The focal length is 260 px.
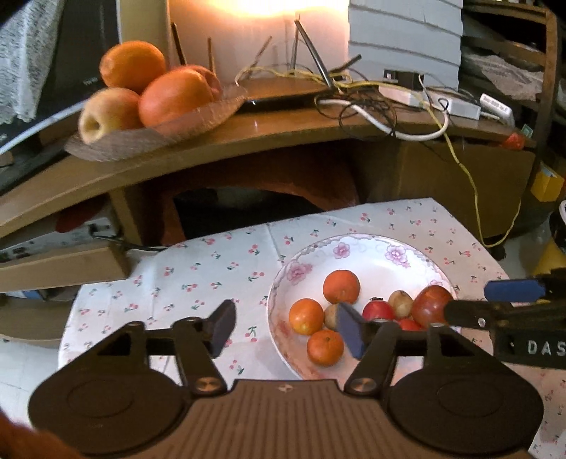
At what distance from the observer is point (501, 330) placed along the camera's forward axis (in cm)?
9.1

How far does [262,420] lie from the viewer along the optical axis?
0.05 meters

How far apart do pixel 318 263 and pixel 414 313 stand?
114 millimetres

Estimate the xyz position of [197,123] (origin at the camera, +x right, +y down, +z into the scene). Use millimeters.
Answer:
(-89, -125, 239)

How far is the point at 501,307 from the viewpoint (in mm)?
106

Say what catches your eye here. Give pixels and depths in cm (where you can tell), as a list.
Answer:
- curved wooden desk (283,134): 27.7 cm
- white floral plate (368,247): 28.1 cm
- big dark red apple (431,305): 19.4 cm
- glass dish (152,134)

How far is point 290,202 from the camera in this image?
0.42m

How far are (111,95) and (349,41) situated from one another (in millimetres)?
555

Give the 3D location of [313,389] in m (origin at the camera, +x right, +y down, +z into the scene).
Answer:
(0.007, 0.036, 0.058)

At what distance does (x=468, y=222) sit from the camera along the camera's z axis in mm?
445

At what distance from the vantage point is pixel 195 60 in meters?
0.48

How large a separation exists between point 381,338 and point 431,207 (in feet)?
1.18

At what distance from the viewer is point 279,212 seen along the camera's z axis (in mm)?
425

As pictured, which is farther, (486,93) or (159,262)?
(486,93)

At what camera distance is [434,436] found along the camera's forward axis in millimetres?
37

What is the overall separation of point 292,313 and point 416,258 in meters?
0.14

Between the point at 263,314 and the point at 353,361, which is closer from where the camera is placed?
the point at 353,361

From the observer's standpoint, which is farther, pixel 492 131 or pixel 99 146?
pixel 492 131
